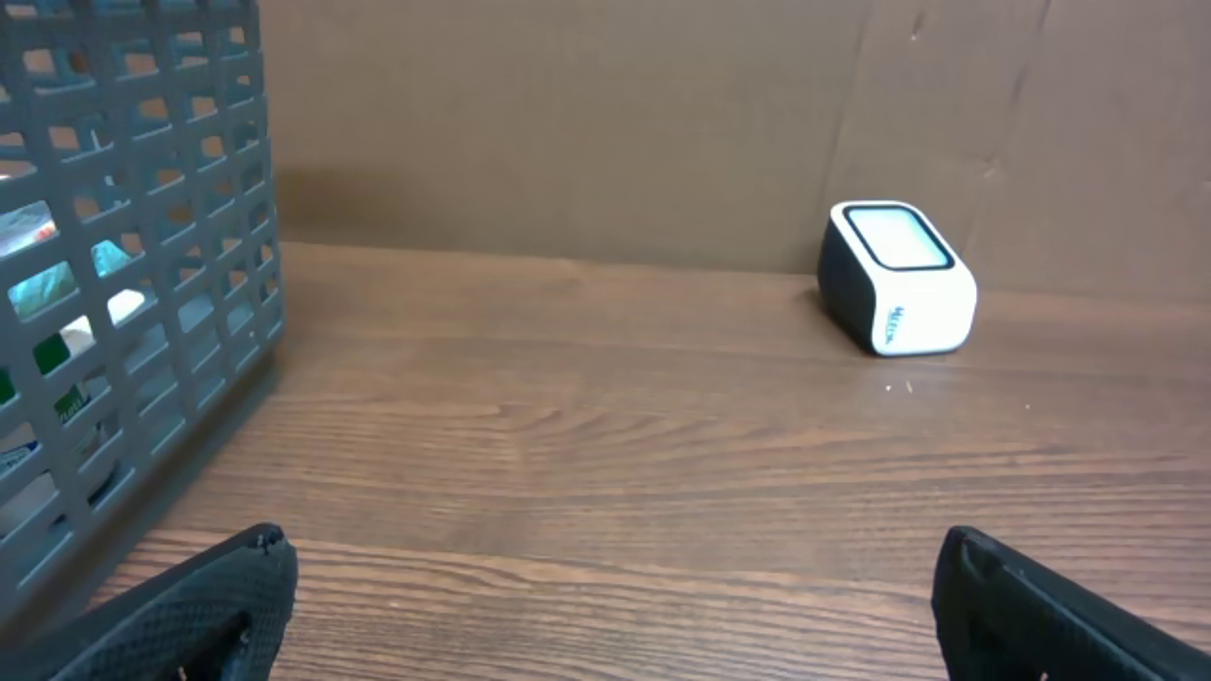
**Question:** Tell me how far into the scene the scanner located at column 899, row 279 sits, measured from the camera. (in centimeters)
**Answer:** 46.2 centimeters

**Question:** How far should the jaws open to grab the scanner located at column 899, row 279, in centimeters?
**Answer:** 12.0 centimeters

